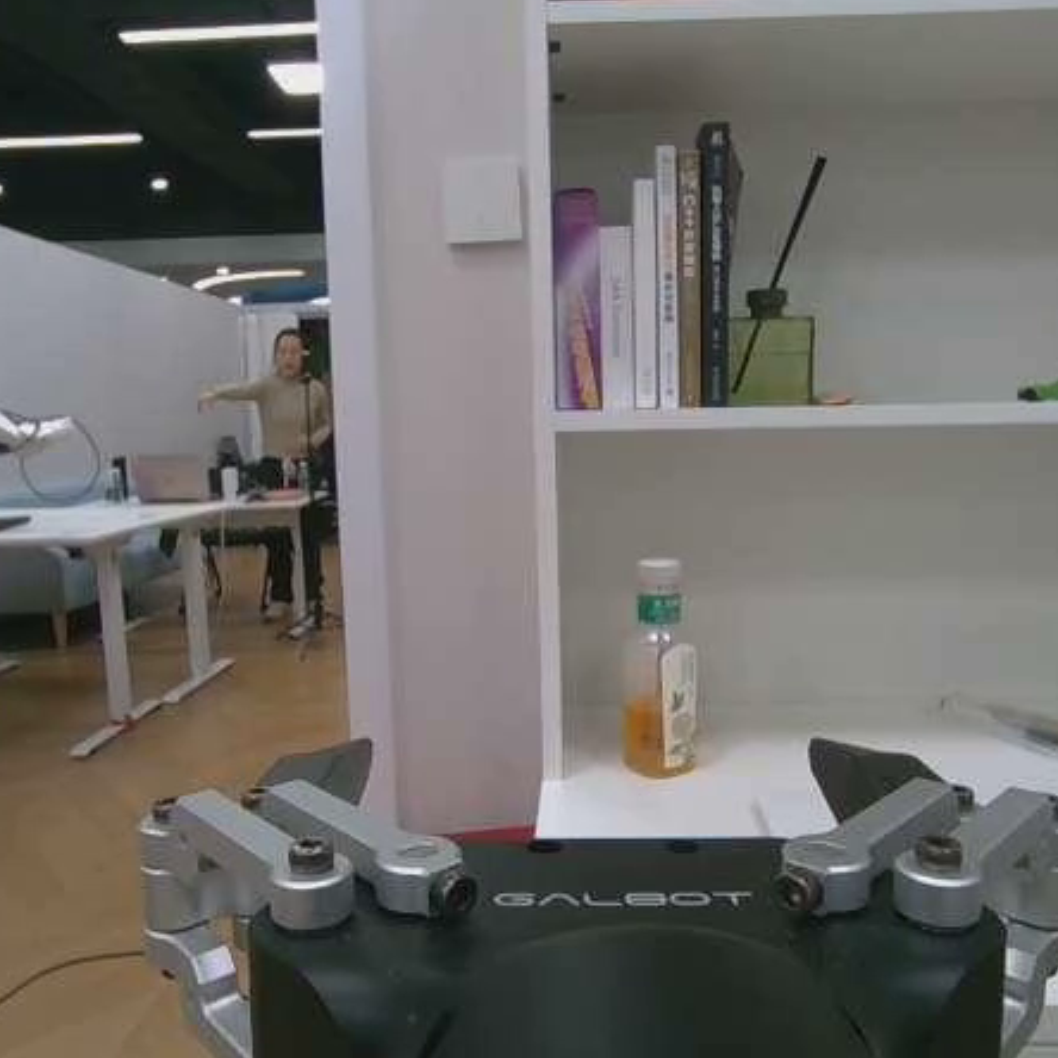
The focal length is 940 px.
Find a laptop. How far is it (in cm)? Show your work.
Pixel: (156, 475)
Edge pixels: (129, 478), (206, 478)
Size in pixels = 206 - 129 = 77 px
Physical size ≈ 39.7 cm
Distance from the camera = focal length · physical size / size in pixels = 940 · 39.7 / 77 = 484.6 cm
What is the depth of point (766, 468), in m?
1.065
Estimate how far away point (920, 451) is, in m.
1.055
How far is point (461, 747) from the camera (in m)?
1.136
